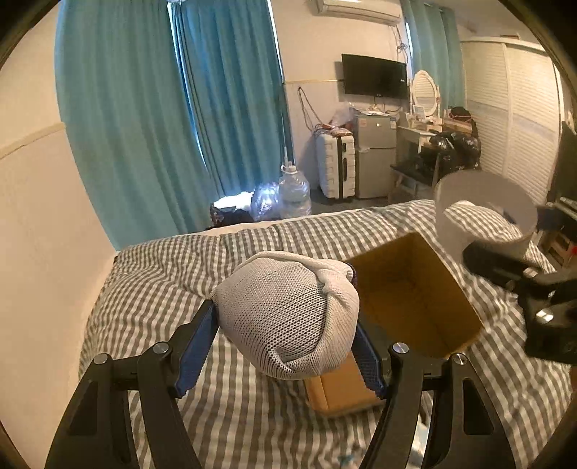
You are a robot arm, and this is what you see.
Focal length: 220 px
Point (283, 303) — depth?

about 8.7 cm

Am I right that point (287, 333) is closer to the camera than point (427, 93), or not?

yes

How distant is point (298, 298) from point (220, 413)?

about 23.8 cm

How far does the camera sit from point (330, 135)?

about 160.8 cm

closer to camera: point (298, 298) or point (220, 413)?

point (298, 298)

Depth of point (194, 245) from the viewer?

about 56.1 cm

